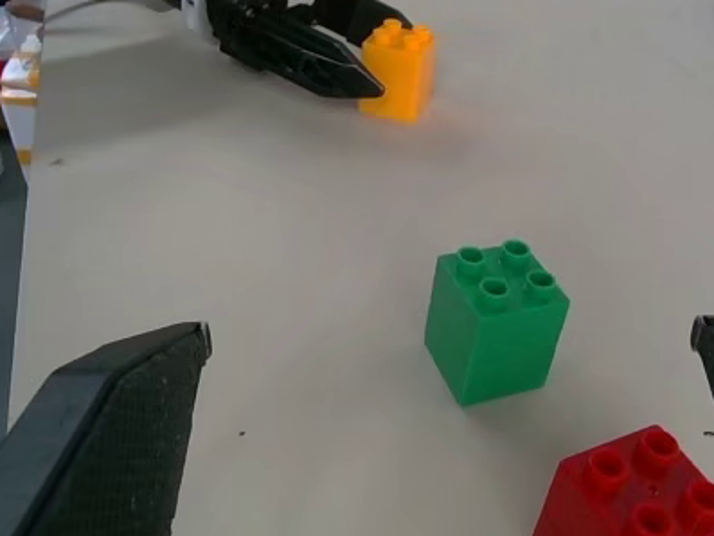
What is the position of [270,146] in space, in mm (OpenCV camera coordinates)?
(-40, -58, 345)

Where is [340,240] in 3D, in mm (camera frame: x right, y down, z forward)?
(-6, -11, 290)

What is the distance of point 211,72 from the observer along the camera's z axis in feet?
1.318

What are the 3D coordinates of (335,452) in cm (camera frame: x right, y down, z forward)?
(-0.6, 5.4, 21.1)

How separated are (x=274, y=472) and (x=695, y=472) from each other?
113 millimetres

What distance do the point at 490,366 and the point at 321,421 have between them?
55mm

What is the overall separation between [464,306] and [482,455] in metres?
0.045

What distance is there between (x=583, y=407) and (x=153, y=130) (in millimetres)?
237

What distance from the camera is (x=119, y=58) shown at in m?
0.409

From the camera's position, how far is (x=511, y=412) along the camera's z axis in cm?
22.5

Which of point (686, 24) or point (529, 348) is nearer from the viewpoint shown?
point (529, 348)

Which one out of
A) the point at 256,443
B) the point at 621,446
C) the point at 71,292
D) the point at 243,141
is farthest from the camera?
the point at 243,141

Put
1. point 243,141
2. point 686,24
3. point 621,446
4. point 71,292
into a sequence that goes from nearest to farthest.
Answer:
point 621,446 → point 71,292 → point 243,141 → point 686,24

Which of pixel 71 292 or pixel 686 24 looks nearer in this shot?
pixel 71 292

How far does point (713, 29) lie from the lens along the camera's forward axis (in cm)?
52.3

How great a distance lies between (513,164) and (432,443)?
0.575 feet

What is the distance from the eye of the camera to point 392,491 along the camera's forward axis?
0.200 m

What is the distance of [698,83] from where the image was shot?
439 mm

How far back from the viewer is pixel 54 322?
25.0cm

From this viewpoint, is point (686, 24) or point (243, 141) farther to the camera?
point (686, 24)

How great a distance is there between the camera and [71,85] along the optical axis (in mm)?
379

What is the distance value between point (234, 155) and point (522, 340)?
177 mm

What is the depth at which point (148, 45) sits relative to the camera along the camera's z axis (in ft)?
1.392
